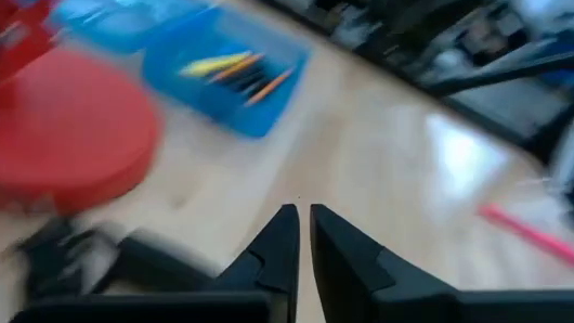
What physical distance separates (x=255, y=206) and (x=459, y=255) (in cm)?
21.2

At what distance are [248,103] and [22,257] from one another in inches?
7.69

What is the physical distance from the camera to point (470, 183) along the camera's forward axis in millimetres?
480

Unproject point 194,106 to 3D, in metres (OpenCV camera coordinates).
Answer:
(-0.084, -0.049, 0.310)

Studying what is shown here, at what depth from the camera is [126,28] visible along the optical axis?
375 mm

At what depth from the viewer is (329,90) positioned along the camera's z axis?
510 mm

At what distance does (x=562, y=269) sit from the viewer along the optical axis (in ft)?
1.360

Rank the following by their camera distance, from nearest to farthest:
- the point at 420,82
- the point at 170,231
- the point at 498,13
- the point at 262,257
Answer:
the point at 262,257 → the point at 170,231 → the point at 498,13 → the point at 420,82

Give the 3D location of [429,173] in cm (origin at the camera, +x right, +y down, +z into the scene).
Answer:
(17.7, 1.5, 44.8)

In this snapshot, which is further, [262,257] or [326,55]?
[326,55]

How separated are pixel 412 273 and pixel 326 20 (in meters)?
0.735

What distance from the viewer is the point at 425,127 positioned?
569 mm

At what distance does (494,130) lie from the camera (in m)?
0.696

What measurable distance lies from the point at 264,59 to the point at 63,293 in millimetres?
370

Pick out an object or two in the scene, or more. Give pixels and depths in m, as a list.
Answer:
- orange pencil (273, 85): 0.416 m

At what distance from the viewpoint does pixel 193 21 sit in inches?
15.23

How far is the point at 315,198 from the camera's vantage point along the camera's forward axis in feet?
1.016

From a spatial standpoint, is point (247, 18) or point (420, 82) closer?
point (247, 18)
